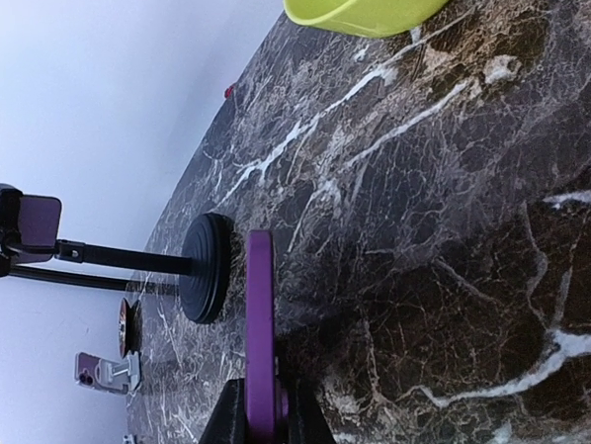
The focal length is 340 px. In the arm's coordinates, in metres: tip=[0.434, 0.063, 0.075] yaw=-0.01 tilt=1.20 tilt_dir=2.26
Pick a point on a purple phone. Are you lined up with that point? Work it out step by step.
Purple phone: at (260, 300)
Where the gripper would land if lowered vertically: (402, 372)
Gap right in the picture ≈ 0.013 m (measured parallel to the ground, though from here the point appears left of the landing spot)
Gap up in the picture ≈ 0.027 m
Picture right, in the arm's axes = (cos(yaw), sin(yaw)) = (cos(-0.01), sin(-0.01)) = (1.000, -0.010)
Picture up, in the arm's axes = (-sin(yaw), cos(yaw)) = (0.010, 1.000)
Move = gap right · picture right + gap up · picture up = 0.013 · (1.000, -0.010) + 0.027 · (0.010, 1.000) = (0.013, 0.027) m
Goal = tip + move = (0.434, 0.063) + (0.013, 0.027) = (0.447, 0.090) m
Length of the move = √(0.013² + 0.027²) = 0.030 m
Lined up (within 0.02 m)? 0.030 ≥ 0.02, so no
